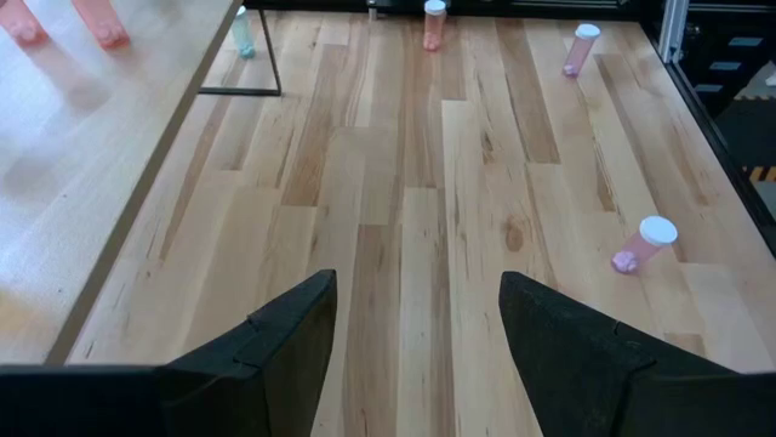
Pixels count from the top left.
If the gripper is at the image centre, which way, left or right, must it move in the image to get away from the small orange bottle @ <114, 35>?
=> Right.
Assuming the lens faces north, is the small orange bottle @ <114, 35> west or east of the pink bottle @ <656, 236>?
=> West.
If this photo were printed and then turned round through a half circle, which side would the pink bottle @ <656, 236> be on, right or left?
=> Left.
